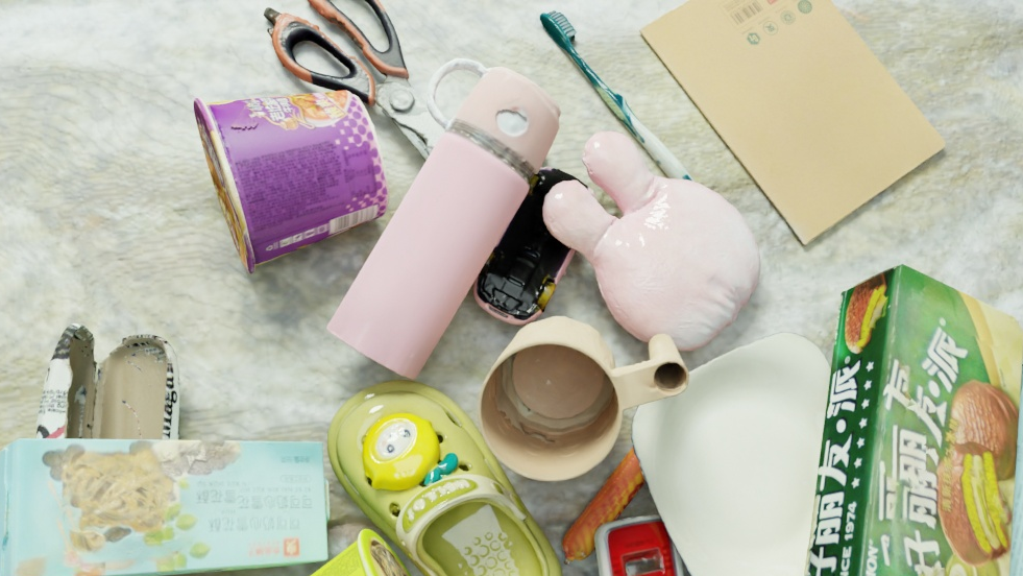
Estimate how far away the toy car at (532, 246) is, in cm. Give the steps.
Edges: (576, 179), (497, 319)
True size ~ 11.2 cm
Size in the image = sqrt((576 - 497)**2 + (319 - 179)**2) = 161 px
Focal length ~ 960 px
Distance = focal length * true size / size in the image = 960 * 11.2 / 161 = 66.8 cm
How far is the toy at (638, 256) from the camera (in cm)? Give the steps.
Edges: (553, 186), (731, 323)
True size ~ 15.4 cm
Size in the image = sqrt((731 - 553)**2 + (323 - 186)**2) = 225 px
Distance = focal length * true size / size in the image = 960 * 15.4 / 225 = 65.7 cm
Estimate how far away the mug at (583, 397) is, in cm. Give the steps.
Edges: (481, 390), (685, 390)
True size ~ 12.7 cm
Size in the image = 685 - 481 = 204 px
Distance = focal length * true size / size in the image = 960 * 12.7 / 204 = 59.8 cm
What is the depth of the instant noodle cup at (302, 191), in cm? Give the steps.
Edges: (198, 99), (248, 272)
True size ~ 11.6 cm
Size in the image = sqrt((248 - 198)**2 + (272 - 99)**2) = 180 px
Distance = focal length * true size / size in the image = 960 * 11.6 / 180 = 61.9 cm
